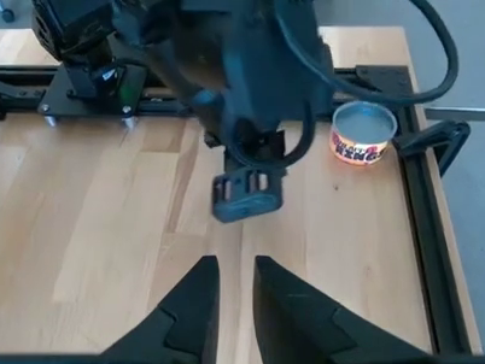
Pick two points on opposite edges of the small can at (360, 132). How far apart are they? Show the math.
Physical span ≈ 5.8 cm
Opposite edges: (332, 128), (391, 138)
Apparent span = sqrt((391 - 332)^2 + (138 - 128)^2) = 60 px
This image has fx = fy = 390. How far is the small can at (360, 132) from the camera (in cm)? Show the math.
Depth = focal length * physical span / apparent span = 390 * 5.8 / 60 = 37.7 cm
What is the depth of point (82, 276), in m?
0.379
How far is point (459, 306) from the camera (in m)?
0.312
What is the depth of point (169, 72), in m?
0.273
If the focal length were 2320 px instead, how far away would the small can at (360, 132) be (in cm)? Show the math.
Depth = focal length * physical span / apparent span = 2320 * 5.8 / 60 = 224.3 cm
